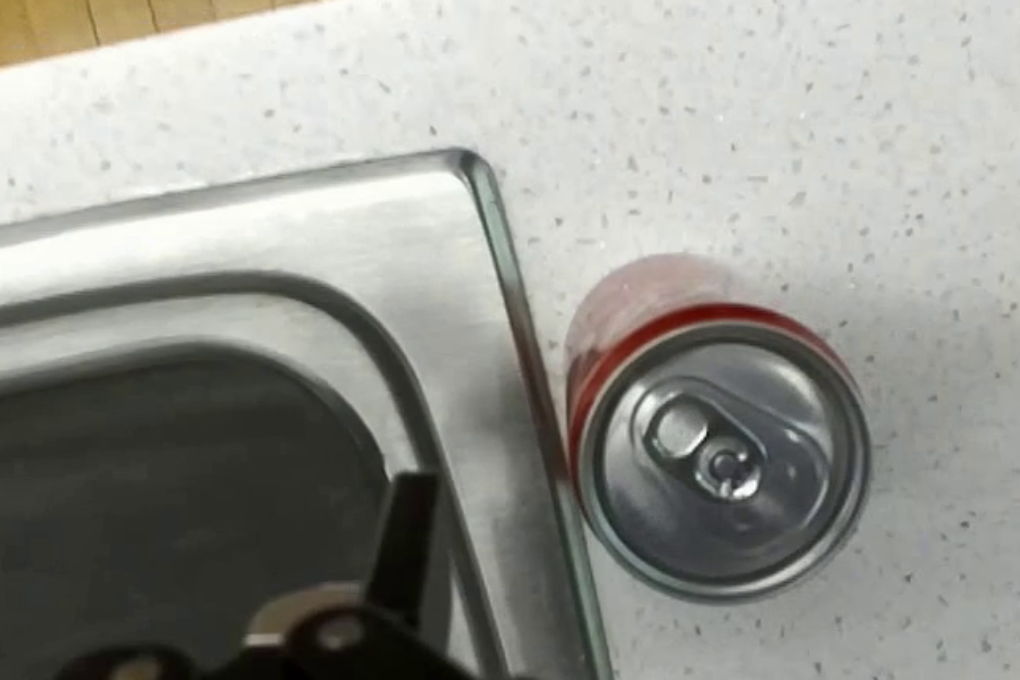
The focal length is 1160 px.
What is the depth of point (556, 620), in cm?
32.5
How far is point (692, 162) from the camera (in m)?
0.301
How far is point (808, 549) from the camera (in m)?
0.216
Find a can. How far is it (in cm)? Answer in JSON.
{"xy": [716, 428], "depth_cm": 21.0}
